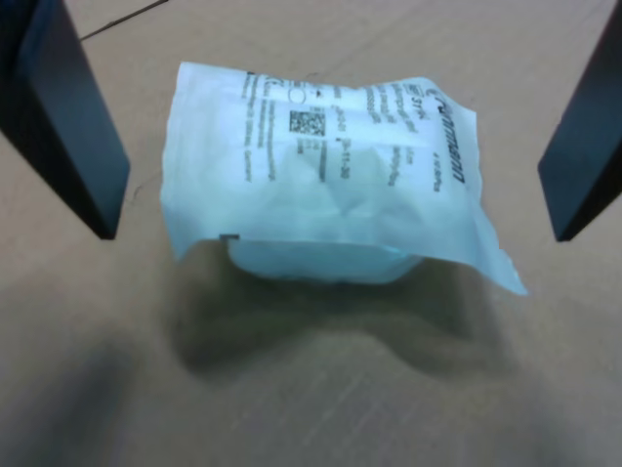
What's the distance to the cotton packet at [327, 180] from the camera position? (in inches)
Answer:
5.3
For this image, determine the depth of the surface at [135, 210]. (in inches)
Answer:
6.6
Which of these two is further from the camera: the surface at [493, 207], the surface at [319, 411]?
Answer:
surface at [493, 207]
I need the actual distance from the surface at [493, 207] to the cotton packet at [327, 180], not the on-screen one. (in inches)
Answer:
2.5
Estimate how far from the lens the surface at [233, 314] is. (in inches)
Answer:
5.8
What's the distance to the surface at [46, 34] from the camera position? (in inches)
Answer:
3.5
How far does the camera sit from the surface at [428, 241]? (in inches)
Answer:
5.1
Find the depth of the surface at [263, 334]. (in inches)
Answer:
5.6
